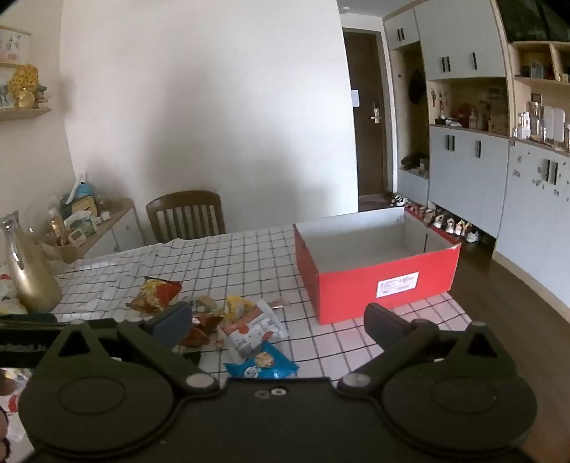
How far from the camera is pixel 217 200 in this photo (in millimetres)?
1275

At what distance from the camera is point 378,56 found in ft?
7.988

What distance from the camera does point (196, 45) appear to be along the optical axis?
40.25 inches

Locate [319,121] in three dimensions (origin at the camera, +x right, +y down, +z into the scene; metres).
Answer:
(0.208, -0.648, 1.298)

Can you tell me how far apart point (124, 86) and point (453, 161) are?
100.17 inches

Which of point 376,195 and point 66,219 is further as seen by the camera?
point 376,195

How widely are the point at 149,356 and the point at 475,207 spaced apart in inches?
96.44

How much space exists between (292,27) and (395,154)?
2250 millimetres

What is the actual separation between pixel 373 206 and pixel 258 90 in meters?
2.127

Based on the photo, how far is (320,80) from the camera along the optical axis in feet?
3.931

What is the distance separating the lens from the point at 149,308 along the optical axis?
46.5 cm

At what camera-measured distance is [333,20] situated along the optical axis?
1.047m

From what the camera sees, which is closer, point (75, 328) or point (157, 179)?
point (75, 328)

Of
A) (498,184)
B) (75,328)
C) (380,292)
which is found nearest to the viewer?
(75,328)

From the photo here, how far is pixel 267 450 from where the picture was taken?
0.121 feet

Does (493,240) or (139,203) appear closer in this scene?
(139,203)

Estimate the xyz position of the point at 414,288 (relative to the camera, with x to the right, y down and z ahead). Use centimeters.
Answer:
(23.9, 8.1, 42.6)

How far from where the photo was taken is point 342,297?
410mm

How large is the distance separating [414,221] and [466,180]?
1.893 metres

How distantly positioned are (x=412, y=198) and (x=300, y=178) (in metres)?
1.975

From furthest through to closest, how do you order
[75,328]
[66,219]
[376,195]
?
1. [376,195]
2. [66,219]
3. [75,328]

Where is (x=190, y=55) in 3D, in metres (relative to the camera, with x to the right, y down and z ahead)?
(-0.455, -0.952, 1.042)

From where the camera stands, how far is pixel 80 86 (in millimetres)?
967
